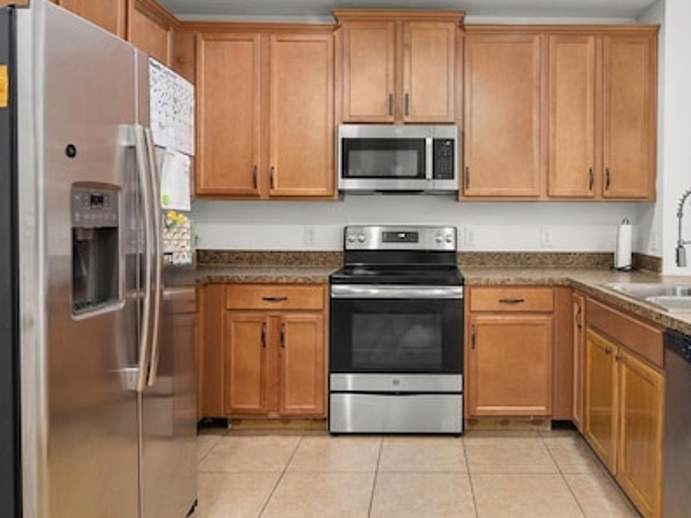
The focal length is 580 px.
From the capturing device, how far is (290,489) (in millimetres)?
2741

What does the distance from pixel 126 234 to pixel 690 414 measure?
180cm

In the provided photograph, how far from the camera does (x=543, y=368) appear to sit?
3.24 m

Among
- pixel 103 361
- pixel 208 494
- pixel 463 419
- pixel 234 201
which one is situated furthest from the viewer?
pixel 234 201

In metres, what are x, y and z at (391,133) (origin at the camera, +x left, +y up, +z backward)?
(-0.28, 0.75, -3.43)

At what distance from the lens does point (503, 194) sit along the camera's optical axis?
346 cm

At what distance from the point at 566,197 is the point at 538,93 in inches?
26.1

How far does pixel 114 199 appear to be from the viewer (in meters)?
1.79

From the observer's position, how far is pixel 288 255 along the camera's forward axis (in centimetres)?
396

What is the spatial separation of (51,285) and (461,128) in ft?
8.36

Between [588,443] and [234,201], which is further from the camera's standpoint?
[234,201]

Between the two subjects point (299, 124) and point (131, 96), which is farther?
point (299, 124)

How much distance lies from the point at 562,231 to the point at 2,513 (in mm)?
3234

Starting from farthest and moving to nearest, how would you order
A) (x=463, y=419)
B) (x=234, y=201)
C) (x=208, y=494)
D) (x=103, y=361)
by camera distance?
1. (x=234, y=201)
2. (x=463, y=419)
3. (x=208, y=494)
4. (x=103, y=361)

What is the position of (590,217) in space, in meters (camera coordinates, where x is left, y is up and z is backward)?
(-1.64, 0.28, -3.69)

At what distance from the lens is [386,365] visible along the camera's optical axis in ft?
10.8

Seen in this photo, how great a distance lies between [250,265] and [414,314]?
1239 mm

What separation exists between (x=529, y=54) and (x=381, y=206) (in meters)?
1.34

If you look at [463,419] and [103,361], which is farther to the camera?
[463,419]

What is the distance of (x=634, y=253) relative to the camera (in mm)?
3591

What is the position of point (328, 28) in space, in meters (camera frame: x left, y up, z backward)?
(0.09, 1.40, -3.50)

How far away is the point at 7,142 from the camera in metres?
1.48

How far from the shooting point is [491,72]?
3.41 m
